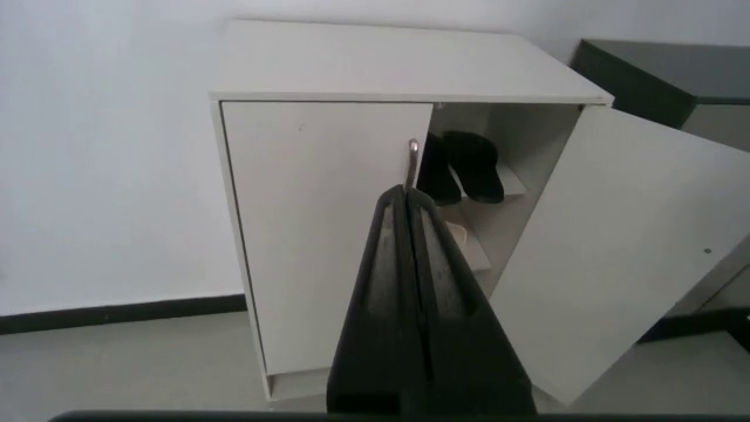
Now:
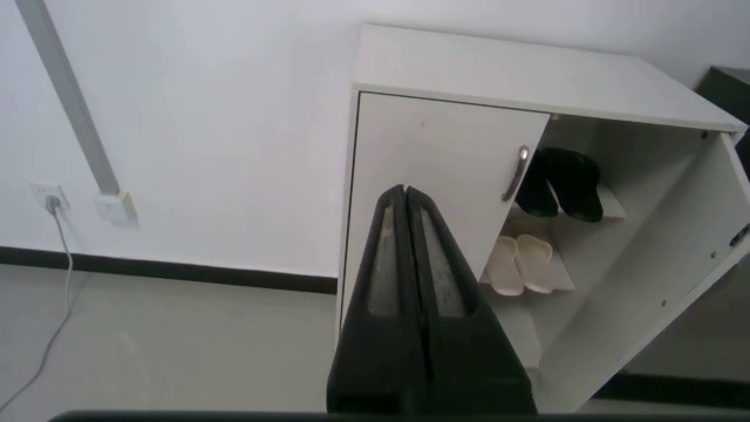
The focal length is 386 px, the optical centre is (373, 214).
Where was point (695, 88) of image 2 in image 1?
[570, 62]
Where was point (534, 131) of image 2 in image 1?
[421, 123]
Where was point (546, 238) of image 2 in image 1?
[461, 221]
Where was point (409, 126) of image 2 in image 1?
[286, 131]
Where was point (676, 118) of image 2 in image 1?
[552, 96]
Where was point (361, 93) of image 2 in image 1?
[222, 102]
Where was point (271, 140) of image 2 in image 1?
[152, 157]
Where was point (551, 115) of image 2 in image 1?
[434, 104]
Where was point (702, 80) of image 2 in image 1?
[575, 52]
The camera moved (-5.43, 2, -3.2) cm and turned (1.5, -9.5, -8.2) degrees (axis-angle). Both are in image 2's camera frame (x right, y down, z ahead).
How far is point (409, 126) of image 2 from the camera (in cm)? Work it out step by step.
Match in image 1: (286, 131)
Lens distortion: small
With the camera's turn undone = (286, 131) rotated by (-1.5, 9.5, 8.2) degrees = (363, 136)
Parallax in x = 363 - 409 = -46 px
Pixels from centre = 363 - 373 = -10 px
Depth = (focal length * move right - pixels from centre * move ahead) / parallax = (386 * (-5.43) - (-10) * (-3.2)) / (-46) = (-2095.98 - 32) / (-46) = -2127.98 / (-46) = 46.3 cm
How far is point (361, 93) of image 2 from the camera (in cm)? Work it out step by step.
Match in image 1: (222, 102)
Lens distortion: small
With the camera's turn undone = (222, 102) rotated by (-1.5, 9.5, 8.2) degrees = (308, 103)
Parallax in x = 308 - 361 = -53 px
Pixels from centre = 308 - 373 = -65 px
Depth = (focal length * move right - pixels from centre * move ahead) / parallax = (386 * (-5.43) - (-65) * (-3.2)) / (-53) = (-2095.98 - 208) / (-53) = -2303.98 / (-53) = 43.5 cm
